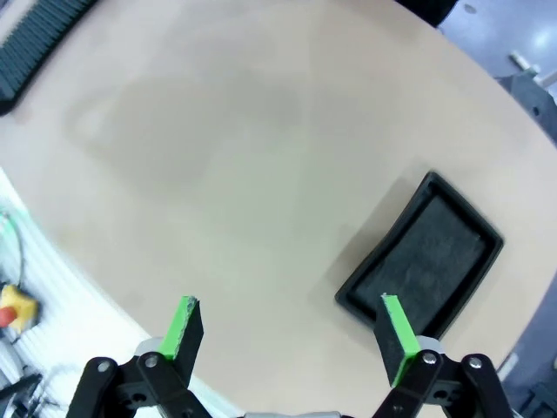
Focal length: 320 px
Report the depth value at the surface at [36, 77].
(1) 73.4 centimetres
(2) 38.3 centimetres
(2) 38.3 centimetres
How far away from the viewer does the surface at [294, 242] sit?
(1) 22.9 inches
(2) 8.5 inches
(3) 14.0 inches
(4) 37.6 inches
(3) 14.0 inches
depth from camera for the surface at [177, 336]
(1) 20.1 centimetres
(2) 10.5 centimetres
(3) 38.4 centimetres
(2) 10.5 centimetres
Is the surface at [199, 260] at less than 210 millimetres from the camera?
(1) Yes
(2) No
(2) No
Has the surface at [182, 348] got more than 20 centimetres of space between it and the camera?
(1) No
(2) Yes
(1) No
